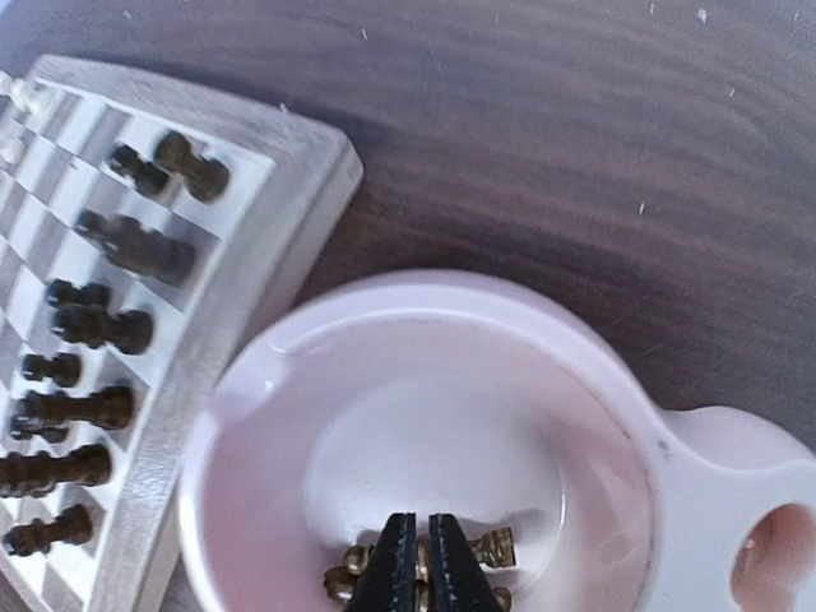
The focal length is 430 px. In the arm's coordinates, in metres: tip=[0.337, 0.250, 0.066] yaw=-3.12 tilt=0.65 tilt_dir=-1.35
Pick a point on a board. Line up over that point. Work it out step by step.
Board: pixel (296, 171)
Going straight down, the gripper lands at: (441, 494)
Gap right in the picture ≈ -0.045 m
Gap up in the picture ≈ 0.110 m
Picture right, in the arm's axes = (cos(yaw), sin(yaw)) = (cos(-3.12), sin(-3.12)) = (-1.000, -0.022)
Picture up, in the arm's axes = (-sin(yaw), cos(yaw)) = (0.022, -1.000)
Move = gap right * picture right + gap up * picture up = -0.045 * (-1.000, -0.022) + 0.110 * (0.022, -1.000) = (0.047, -0.109) m
Goal = tip + move = (0.337, 0.250) + (0.047, -0.109) = (0.384, 0.141) m
Length of the move = sqrt(0.047^2 + (-0.109)^2) = 0.119 m
Lined up before moving (within 0.02 m)? 0.119 >= 0.02, so no
